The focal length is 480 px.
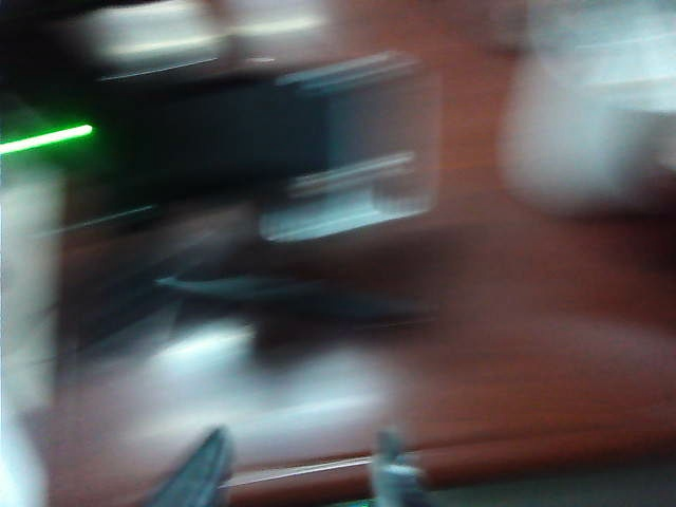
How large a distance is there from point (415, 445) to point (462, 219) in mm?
124

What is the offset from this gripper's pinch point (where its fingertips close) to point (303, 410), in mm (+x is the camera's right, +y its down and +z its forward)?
(-11, 43, 147)

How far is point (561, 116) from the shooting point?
0.297 m

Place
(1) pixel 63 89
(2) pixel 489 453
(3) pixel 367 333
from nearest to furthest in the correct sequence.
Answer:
(1) pixel 63 89, (2) pixel 489 453, (3) pixel 367 333

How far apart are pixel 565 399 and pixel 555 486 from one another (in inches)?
1.57

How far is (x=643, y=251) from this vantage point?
0.257 meters

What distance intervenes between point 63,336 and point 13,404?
42 millimetres

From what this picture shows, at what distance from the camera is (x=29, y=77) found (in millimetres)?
135

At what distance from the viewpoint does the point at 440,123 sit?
302 mm

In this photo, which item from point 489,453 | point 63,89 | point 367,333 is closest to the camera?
point 63,89

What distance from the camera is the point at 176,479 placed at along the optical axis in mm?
85

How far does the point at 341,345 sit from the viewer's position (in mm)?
253

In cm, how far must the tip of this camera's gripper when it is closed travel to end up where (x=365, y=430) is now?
15.1

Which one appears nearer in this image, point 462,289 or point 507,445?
point 507,445

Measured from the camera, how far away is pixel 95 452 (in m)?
0.245

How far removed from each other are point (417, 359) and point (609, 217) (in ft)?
0.440

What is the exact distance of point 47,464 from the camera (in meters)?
0.245

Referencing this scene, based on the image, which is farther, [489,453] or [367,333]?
[367,333]

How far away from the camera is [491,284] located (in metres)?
0.259

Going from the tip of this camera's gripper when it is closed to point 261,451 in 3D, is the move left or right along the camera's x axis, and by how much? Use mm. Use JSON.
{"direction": "left", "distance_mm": 32}

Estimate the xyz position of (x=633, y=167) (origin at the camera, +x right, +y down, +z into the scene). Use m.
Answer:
(0.134, -0.039, 0.225)

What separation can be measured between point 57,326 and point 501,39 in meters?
0.328

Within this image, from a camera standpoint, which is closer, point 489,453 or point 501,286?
point 489,453

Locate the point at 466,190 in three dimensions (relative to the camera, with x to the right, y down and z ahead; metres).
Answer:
(0.072, -0.036, 0.282)

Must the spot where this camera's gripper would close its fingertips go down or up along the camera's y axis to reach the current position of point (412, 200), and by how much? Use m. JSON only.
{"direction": "up", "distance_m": 0.068}

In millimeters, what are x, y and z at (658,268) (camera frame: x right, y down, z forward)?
(165, 9, 254)

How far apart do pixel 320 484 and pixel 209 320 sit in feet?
0.335
